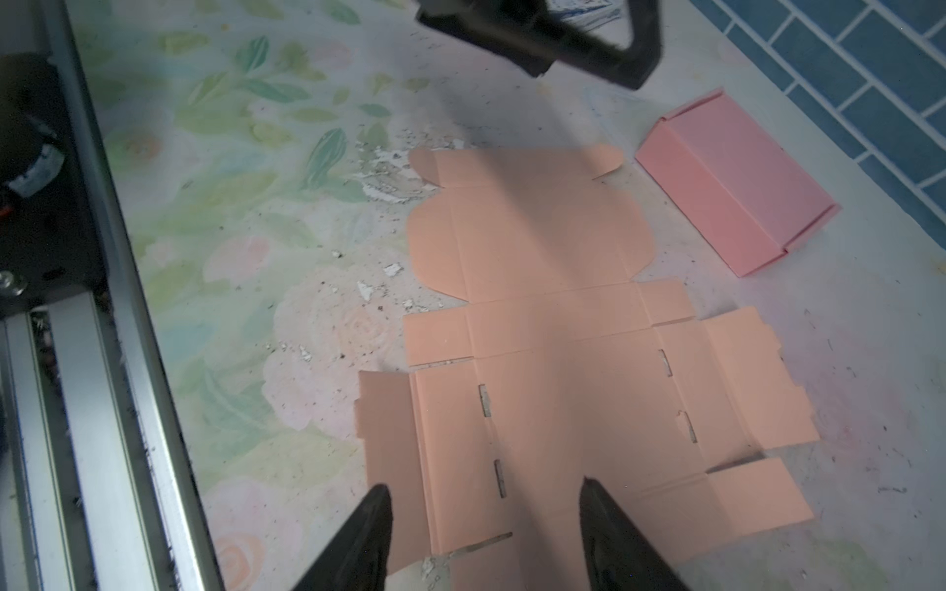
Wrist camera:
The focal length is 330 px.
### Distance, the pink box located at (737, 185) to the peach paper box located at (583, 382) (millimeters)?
217 mm

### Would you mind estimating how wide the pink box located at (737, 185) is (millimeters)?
153 mm

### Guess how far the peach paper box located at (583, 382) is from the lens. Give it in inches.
9.5 in

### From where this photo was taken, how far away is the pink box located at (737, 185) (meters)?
0.290 m

